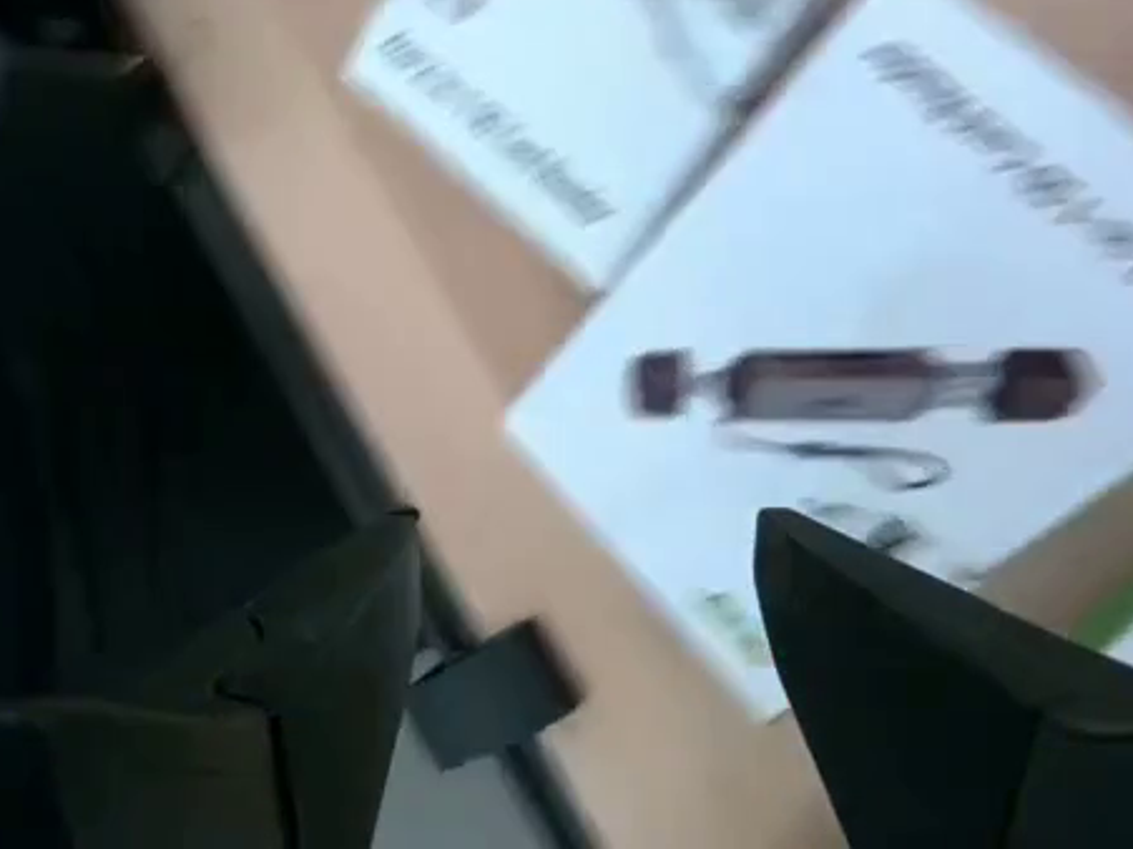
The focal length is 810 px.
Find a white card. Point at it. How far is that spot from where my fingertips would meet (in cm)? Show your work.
Where the fingertips would meet: pixel (586, 537), depth ~ 10.9 cm
White card: pixel (988, 295), depth ~ 13.5 cm
Ahead = object depth - fingertip depth = 13.5 - 10.9 = 2.6 cm
Right of the fingertips ~ 7.0 cm
Down from the fingertips ~ -3.6 cm
Total distance = sqrt(ahead**2 + right**2 + down**2) = sqrt(2.6**2 + 7.0**2 + (-3.6)**2) = 8.3 cm
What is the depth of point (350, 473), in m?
0.224
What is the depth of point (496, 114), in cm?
17.5
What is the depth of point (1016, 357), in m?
0.135
